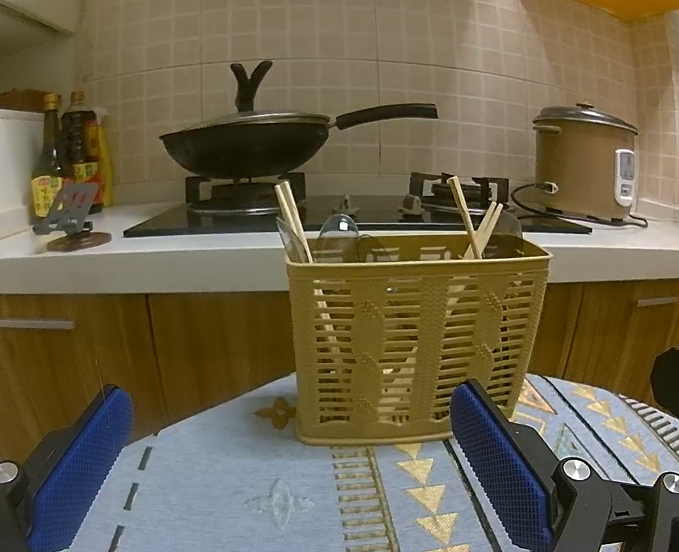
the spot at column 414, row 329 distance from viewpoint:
10.3 inches
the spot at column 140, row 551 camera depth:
7.1 inches
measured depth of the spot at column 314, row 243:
12.2 inches
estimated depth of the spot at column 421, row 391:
11.1 inches
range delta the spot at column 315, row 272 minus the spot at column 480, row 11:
-26.4 inches
